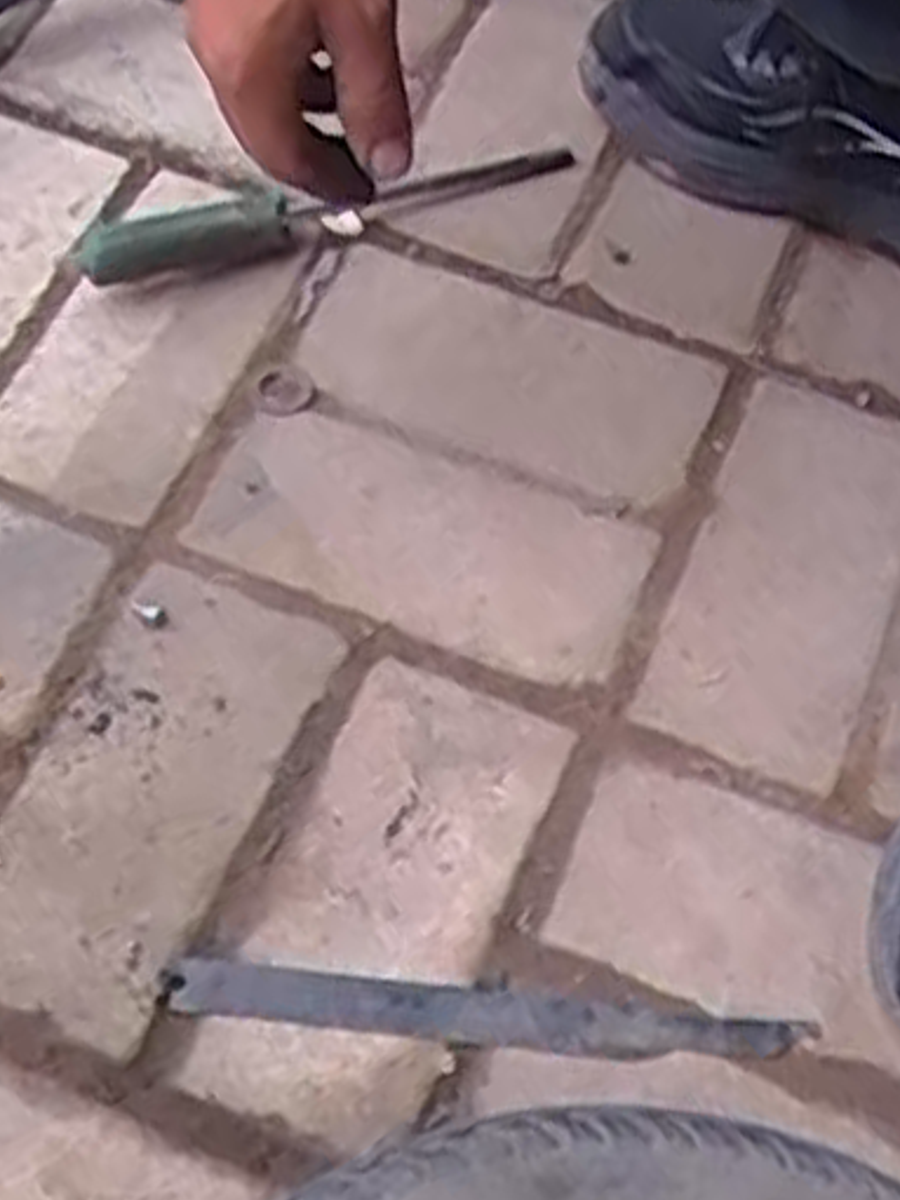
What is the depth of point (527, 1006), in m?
0.56
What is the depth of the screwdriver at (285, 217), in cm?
71.1
